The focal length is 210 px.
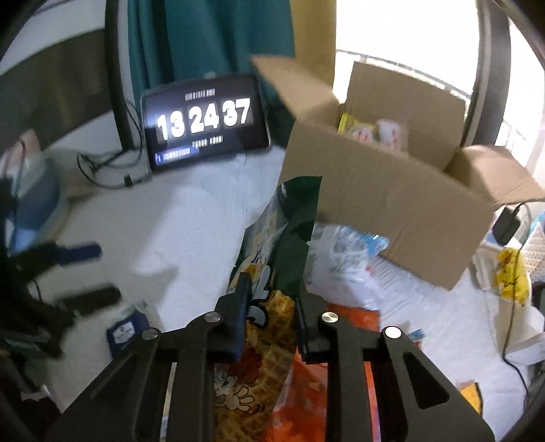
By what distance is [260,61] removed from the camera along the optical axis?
0.194 m

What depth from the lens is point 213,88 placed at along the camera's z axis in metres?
0.332

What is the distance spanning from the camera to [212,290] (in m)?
0.191

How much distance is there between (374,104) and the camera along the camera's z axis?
0.326 m

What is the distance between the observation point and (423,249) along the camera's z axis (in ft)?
0.586

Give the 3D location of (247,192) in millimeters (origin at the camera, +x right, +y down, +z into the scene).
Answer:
(-35, -45, 306)

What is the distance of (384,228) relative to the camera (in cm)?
19.3

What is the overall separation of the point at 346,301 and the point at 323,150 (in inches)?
5.54

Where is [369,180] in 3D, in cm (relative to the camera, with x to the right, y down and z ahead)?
(9.4, -4.2, 18.4)

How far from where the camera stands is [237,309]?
0.276 ft

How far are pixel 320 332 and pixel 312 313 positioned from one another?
0.034 feet

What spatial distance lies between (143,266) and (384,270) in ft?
0.893

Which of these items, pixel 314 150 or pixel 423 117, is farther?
pixel 423 117

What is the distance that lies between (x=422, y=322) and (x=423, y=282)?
0.055 meters

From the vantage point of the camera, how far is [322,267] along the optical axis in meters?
0.152

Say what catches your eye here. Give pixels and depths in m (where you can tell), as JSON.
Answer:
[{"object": "orange foil snack bag", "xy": [354, 316]}, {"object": "open brown cardboard box", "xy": [392, 190], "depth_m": 0.176}]

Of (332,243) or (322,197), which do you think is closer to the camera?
(332,243)

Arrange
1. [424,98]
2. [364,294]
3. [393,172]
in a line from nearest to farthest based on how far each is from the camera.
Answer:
[364,294] < [393,172] < [424,98]
